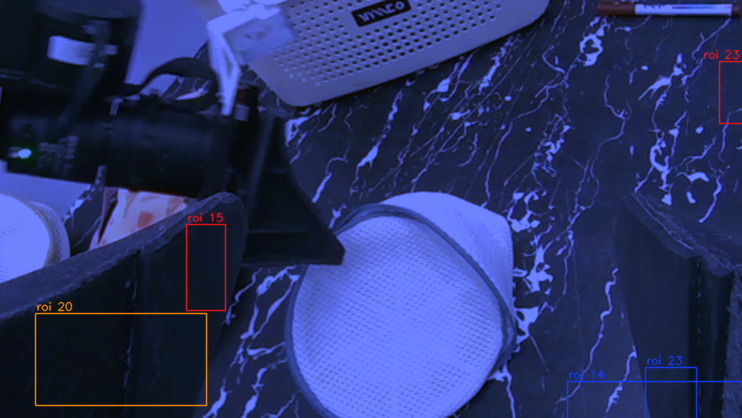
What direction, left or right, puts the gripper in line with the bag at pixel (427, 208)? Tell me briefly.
Relative to the end effector, the bag at pixel (427, 208) falls on the left.
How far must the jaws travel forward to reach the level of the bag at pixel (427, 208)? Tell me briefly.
The gripper's remaining advance to be level with the bag at pixel (427, 208) is 7.0 inches.
